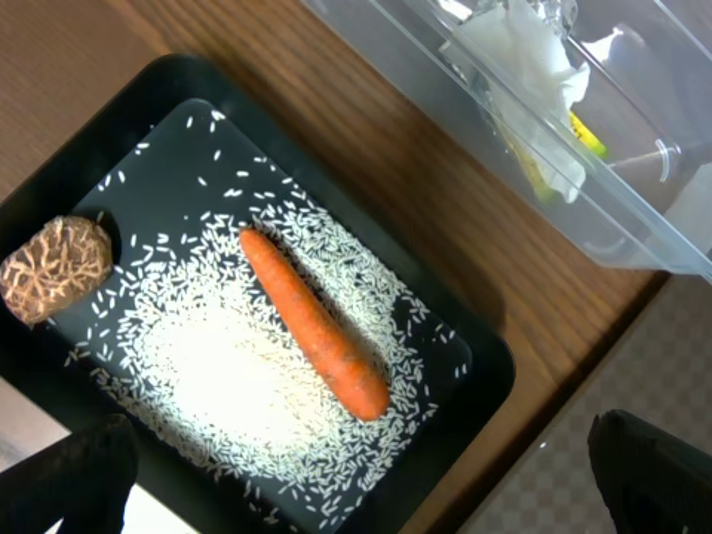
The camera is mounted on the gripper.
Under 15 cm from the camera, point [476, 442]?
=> No
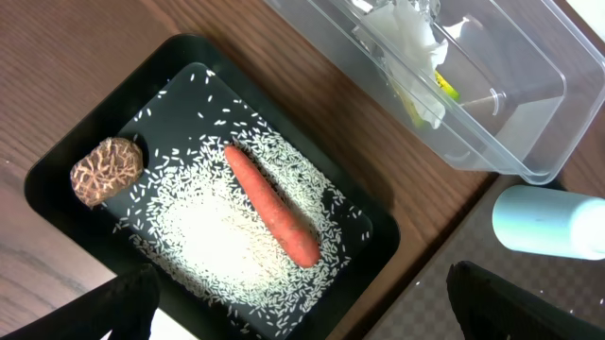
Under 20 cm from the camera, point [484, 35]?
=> No
